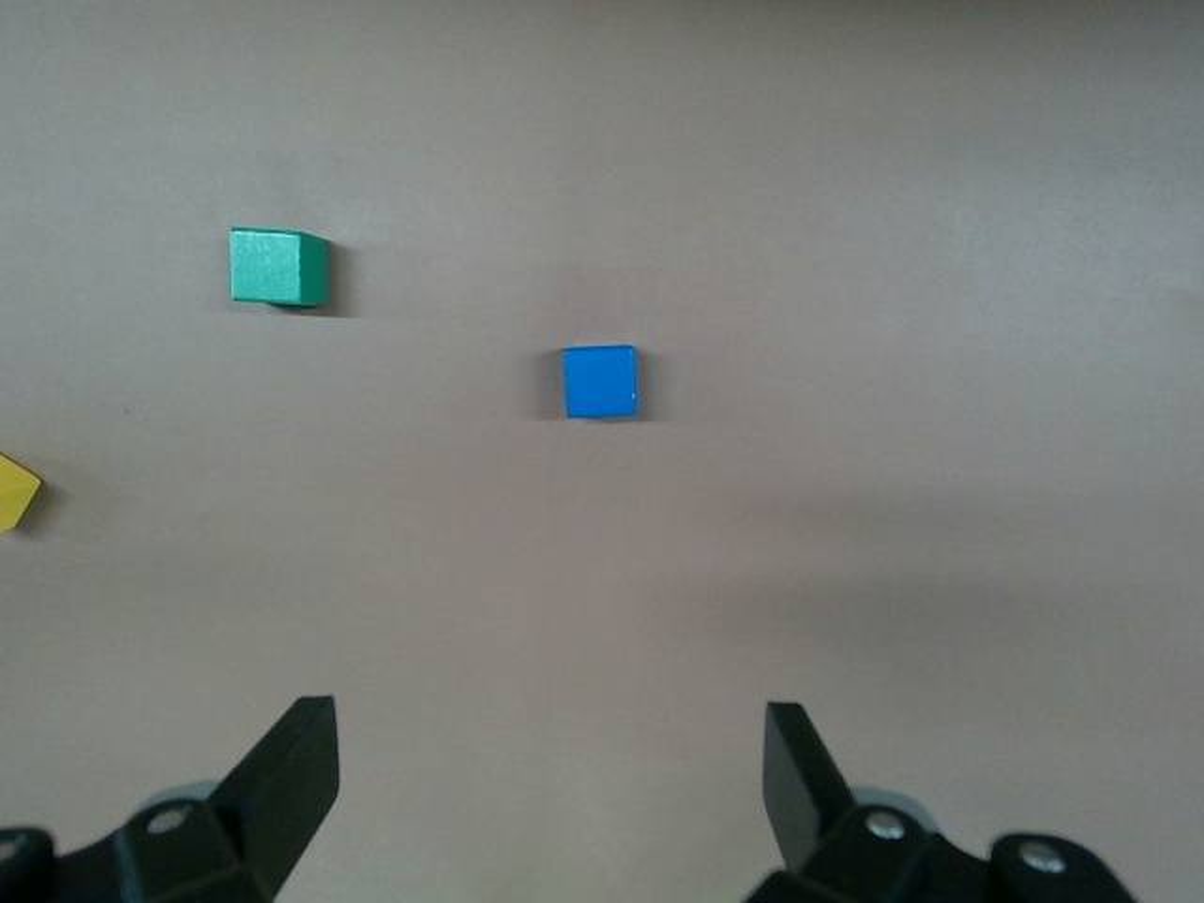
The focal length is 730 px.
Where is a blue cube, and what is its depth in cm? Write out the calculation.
Location: (602, 382)
Edges: (563, 381), (636, 381)
Size in the image = 636 − 563 = 73 px
Physical size ≈ 5.2 cm
Distance from the camera = focal length × physical size ÷ size in the image = 730 × 5.2 ÷ 73 = 52.0 cm
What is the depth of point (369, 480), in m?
0.58
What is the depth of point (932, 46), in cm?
52.3
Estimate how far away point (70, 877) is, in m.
0.10
